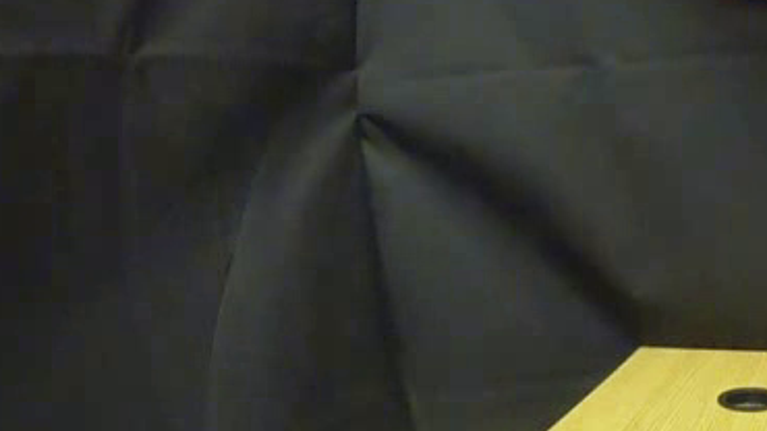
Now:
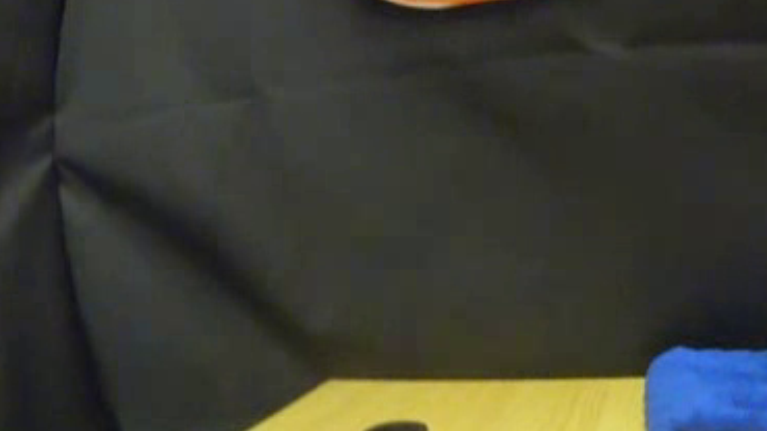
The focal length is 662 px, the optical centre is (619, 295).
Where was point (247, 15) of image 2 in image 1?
out of view
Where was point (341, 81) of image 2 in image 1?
[691, 56]
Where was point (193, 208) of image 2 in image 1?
[522, 172]
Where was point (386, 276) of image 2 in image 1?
[725, 249]
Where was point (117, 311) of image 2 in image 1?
[420, 272]
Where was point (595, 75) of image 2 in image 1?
out of view
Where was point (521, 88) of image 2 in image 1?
out of view
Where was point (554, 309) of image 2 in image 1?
out of view
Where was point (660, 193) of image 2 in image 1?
out of view
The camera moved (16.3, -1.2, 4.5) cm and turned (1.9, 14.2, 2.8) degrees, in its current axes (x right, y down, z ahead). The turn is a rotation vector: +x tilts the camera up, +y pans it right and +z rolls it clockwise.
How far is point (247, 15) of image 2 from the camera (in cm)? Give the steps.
Same point in image 1: out of view, so can't triangulate
Depth ~ 51.0 cm
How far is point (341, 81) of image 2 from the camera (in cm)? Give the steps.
Same point in image 1: (691, 56)
Lens distortion: too large to triangulate
Depth ~ 53.8 cm
